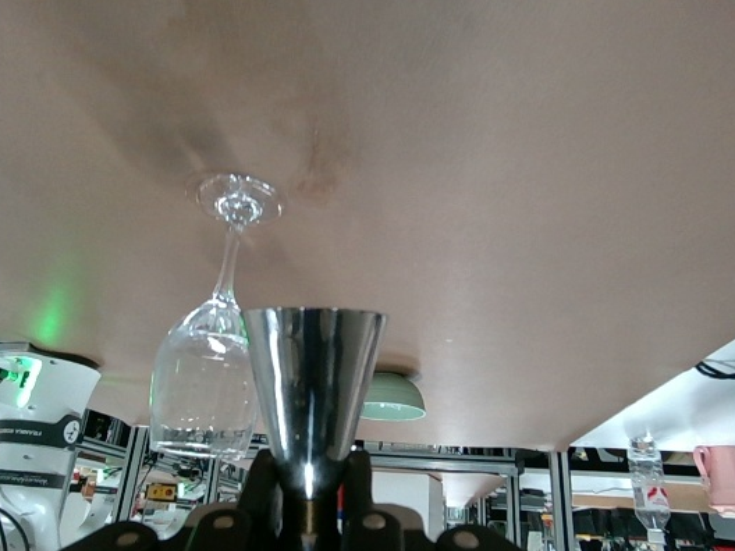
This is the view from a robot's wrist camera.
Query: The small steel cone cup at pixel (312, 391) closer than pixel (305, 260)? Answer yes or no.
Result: Yes.
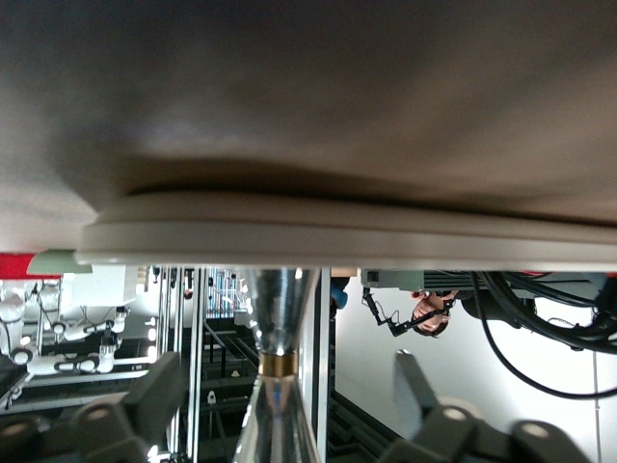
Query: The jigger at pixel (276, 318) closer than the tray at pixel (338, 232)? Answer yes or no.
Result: No.
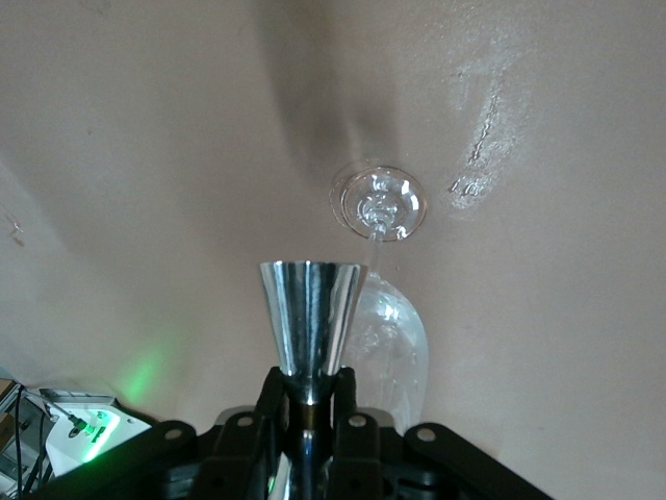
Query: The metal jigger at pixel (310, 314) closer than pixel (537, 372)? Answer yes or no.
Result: Yes.
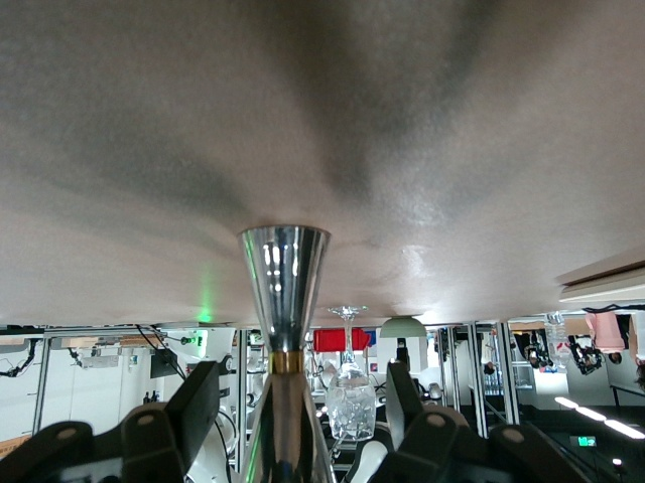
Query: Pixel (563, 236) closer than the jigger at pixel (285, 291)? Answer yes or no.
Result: No.
